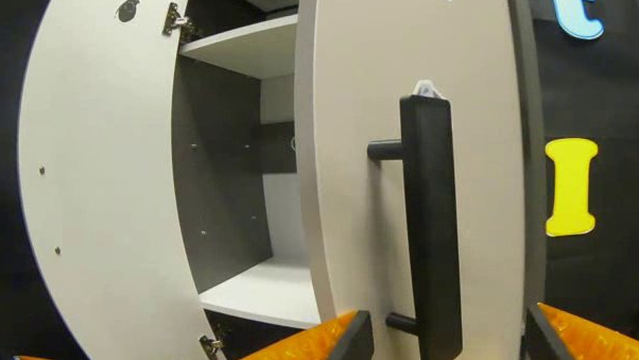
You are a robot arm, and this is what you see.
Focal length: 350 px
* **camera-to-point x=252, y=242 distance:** 709 millimetres
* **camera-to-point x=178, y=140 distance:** 522 millimetres
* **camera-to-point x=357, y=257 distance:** 156 millimetres
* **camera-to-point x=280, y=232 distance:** 769 millimetres
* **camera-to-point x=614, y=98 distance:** 678 millimetres
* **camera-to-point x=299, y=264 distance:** 701 millimetres
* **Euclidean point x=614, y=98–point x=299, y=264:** 995 millimetres
